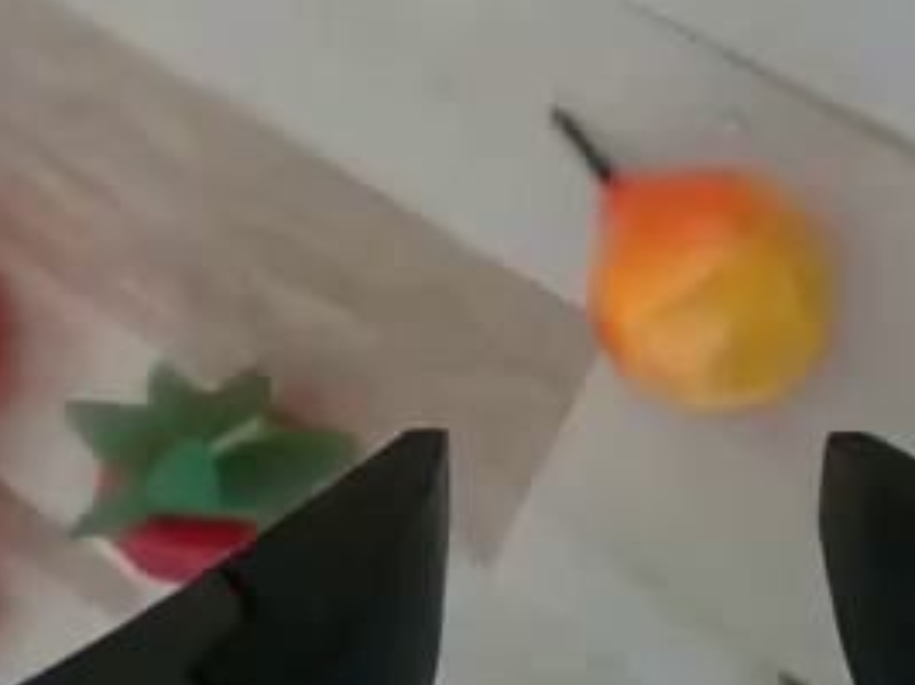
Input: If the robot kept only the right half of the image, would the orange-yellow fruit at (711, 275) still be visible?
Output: yes
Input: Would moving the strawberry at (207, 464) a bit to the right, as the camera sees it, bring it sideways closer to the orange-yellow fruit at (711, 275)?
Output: yes
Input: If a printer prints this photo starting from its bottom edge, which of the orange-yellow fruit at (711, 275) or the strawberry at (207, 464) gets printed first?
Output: the strawberry
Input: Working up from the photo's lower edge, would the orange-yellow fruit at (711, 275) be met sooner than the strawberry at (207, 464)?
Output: no
